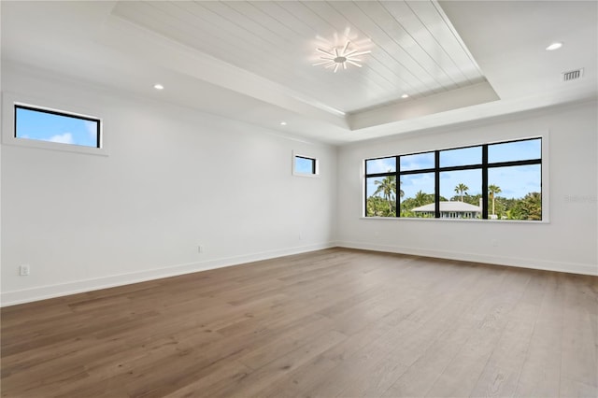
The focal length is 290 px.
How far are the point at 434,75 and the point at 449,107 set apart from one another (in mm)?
905

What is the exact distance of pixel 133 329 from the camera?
258 cm

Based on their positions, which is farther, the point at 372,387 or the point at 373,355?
the point at 373,355

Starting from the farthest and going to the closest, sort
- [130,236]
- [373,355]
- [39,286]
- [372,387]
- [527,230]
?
[527,230] > [130,236] > [39,286] > [373,355] > [372,387]

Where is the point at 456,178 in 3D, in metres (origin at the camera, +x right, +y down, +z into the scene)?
(3.20, -0.41, 5.98)

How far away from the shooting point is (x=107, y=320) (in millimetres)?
2766

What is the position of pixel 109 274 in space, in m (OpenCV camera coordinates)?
(-2.51, 1.00, 3.90)

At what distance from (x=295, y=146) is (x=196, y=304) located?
419 centimetres

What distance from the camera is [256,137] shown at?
19.0 ft

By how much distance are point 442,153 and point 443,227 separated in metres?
1.54

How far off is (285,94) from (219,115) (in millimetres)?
1256

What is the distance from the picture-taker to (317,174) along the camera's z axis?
7.11 m

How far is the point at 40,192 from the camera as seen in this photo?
342cm

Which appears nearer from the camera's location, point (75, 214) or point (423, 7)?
point (423, 7)

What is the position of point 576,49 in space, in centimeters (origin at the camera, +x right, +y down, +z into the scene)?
(282, -153, 299)

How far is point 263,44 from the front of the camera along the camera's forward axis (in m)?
3.31

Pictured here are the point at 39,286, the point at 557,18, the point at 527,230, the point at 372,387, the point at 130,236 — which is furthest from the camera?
the point at 527,230

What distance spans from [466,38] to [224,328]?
351 centimetres

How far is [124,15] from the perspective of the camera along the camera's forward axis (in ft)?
9.22

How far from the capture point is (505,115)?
5180 mm

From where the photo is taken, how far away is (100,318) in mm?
2832

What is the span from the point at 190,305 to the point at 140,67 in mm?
2697

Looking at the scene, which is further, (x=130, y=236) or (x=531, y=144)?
(x=531, y=144)
